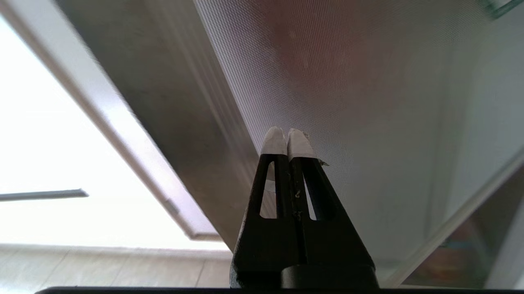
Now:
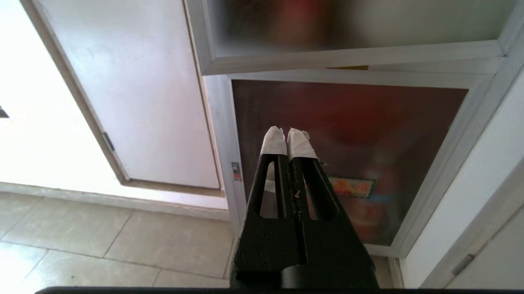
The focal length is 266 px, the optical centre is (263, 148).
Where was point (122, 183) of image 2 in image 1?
[190, 239]
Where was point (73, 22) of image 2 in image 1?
[126, 120]
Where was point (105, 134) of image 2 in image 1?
[169, 201]
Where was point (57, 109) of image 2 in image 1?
[127, 188]
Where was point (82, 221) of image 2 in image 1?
[163, 275]
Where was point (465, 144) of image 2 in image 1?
out of view
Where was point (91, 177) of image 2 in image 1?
[163, 236]
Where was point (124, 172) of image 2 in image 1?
[190, 229]
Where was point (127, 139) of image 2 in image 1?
[188, 202]
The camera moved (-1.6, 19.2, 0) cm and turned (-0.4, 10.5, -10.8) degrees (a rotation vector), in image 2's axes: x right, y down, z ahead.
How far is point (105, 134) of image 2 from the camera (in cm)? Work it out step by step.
Match in image 1: (169, 201)
Lens distortion: small
Without the rotation = (169, 201) rotated by (0.4, -10.5, 10.8) degrees = (101, 179)
Shift in y = 179 - 134 = 45 px
Pixels from centre = 179 - 148 = 31 px
Depth = (focal length × move down - pixels from centre × move ahead) / shift = (266 × 19.2 - 31 × 0) / 45 = (5107.2 - 0) / 45 = 5107.2 / 45 = 113.5 cm
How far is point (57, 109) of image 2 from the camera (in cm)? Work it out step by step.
Match in image 1: (127, 188)
Lens distortion: small
Without the rotation = (127, 188) rotated by (0.4, -10.5, 10.8) degrees = (53, 157)
Shift in y = 157 - 109 = 48 px
Pixels from centre = 157 - 148 = 9 px
Depth = (focal length × move down - pixels from centre × move ahead) / shift = (266 × 19.2 - 9 × 0) / 48 = (5107.2 - 0) / 48 = 5107.2 / 48 = 106.4 cm
